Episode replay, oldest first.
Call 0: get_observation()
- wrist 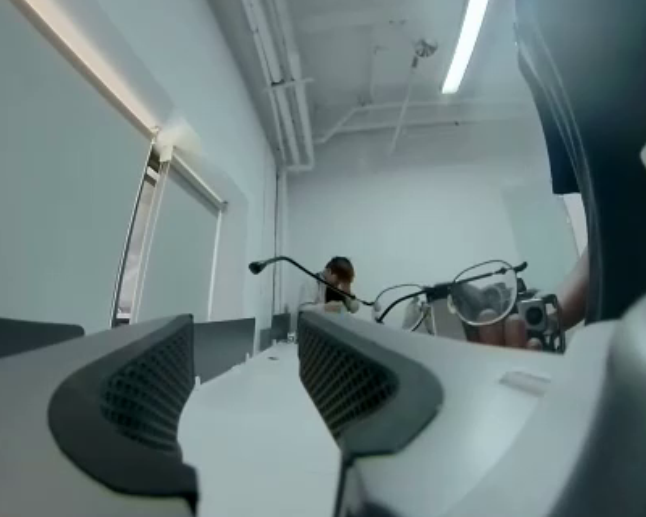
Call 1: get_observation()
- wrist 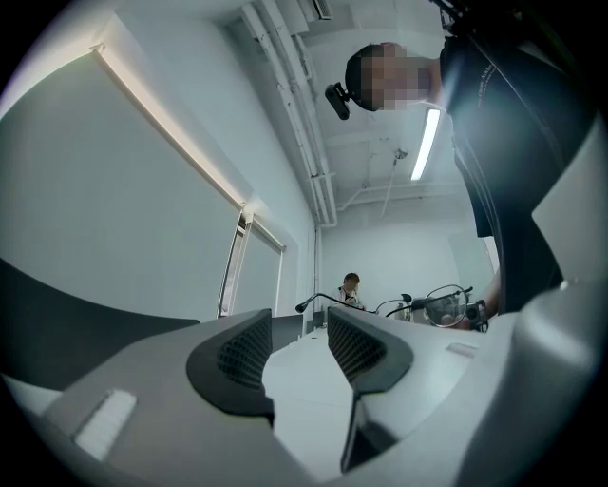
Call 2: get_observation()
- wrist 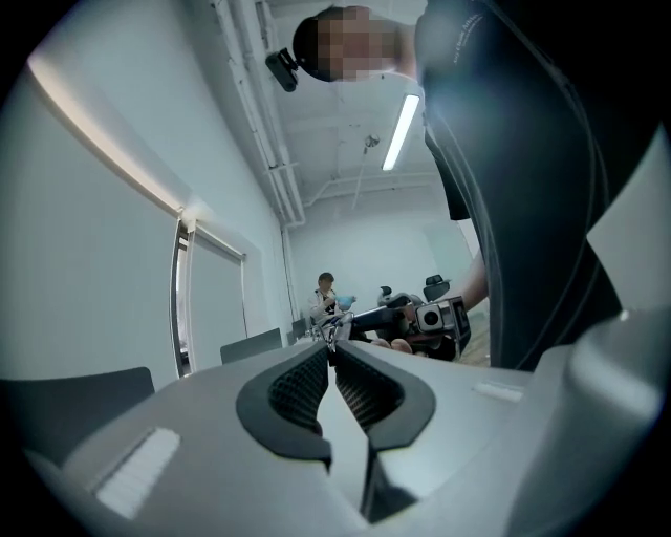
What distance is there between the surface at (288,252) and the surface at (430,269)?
Approximately 2.59 metres.

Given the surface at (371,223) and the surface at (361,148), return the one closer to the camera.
It looks like the surface at (361,148) is nearer.

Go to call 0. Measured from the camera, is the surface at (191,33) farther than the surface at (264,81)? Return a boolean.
false

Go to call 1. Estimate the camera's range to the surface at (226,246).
Maybe 0.80 metres.

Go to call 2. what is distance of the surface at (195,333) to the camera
Looks like 0.65 metres.

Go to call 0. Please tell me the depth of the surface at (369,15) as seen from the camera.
The surface at (369,15) sits about 1.42 metres away.

